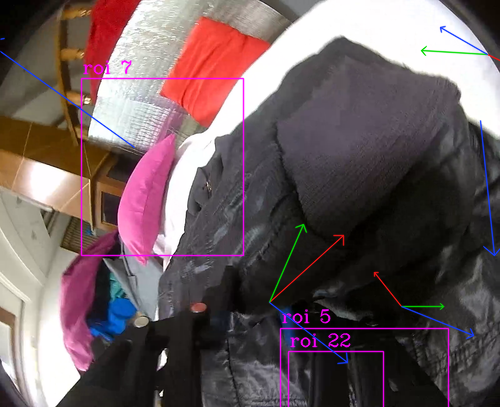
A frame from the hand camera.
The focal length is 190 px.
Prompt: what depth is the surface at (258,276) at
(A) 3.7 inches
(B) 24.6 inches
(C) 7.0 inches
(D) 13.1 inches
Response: A

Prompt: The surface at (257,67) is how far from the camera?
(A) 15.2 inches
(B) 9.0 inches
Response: A

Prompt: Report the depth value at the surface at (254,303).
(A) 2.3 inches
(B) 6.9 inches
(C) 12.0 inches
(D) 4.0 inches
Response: D

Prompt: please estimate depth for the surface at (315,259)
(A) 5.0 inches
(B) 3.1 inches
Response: B

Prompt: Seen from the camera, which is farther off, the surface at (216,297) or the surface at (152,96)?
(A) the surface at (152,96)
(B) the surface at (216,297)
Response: A

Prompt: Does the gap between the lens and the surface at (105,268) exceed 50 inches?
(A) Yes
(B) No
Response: B

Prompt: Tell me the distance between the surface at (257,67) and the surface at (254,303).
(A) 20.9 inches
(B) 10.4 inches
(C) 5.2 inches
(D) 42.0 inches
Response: A

